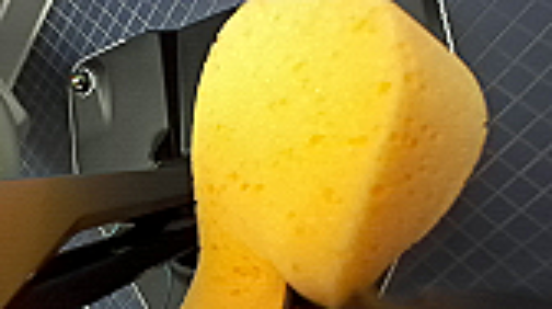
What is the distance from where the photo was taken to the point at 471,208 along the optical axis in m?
0.606

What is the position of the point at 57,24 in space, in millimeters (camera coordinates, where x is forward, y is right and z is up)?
(923, -683, 430)

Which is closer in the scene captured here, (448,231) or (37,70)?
(448,231)

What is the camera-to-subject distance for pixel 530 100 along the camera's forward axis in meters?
0.557

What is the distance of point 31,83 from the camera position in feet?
3.217

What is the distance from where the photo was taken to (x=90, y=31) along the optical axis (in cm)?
89.2

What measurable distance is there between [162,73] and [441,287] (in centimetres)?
72.1

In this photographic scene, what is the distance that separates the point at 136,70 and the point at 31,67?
29.64 inches

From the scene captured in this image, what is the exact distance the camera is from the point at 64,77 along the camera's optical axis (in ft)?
3.068

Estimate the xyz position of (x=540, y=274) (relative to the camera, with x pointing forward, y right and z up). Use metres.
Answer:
(0.579, 0.555, -0.239)

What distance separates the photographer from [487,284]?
0.607 metres

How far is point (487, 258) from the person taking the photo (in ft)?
1.982

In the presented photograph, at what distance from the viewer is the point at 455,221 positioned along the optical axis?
61.7 cm

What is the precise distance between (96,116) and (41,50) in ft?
2.159

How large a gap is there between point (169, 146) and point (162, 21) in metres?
0.509

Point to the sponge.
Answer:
(330,156)

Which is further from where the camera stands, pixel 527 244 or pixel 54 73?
pixel 54 73
